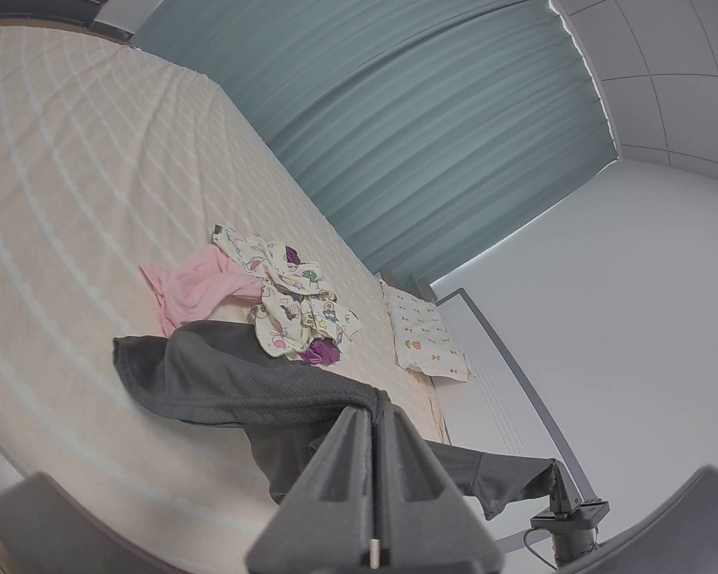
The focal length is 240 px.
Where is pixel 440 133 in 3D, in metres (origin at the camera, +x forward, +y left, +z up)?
(1.414, -0.545, 1.051)

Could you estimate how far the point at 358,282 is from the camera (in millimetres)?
1214

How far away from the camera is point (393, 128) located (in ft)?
4.61

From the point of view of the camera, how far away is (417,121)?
1.38 metres

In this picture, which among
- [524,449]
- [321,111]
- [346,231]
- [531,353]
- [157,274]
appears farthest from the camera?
[346,231]

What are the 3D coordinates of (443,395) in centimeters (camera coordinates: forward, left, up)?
(110.7, -42.0, -55.0)

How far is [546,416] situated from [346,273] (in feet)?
3.48

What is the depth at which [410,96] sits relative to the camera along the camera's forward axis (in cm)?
129.7

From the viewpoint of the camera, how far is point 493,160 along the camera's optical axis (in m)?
1.48

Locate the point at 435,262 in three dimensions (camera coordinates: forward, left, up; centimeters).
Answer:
(192.8, -62.9, 20.2)

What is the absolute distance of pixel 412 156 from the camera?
149.8 cm

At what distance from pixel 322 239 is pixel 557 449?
130.0 cm

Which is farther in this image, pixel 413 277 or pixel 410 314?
pixel 413 277

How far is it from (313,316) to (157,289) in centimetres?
31.0

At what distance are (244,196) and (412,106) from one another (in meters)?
1.32

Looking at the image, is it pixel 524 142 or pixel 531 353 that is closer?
pixel 531 353

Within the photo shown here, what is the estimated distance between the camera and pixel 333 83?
1.25 m

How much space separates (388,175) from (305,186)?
1.918 ft

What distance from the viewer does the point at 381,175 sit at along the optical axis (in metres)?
1.57

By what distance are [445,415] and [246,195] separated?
1224mm

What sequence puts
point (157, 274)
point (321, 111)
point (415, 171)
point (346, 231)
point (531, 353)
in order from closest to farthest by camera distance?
point (157, 274), point (531, 353), point (321, 111), point (415, 171), point (346, 231)

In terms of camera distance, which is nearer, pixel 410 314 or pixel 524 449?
pixel 524 449

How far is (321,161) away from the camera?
1.51m
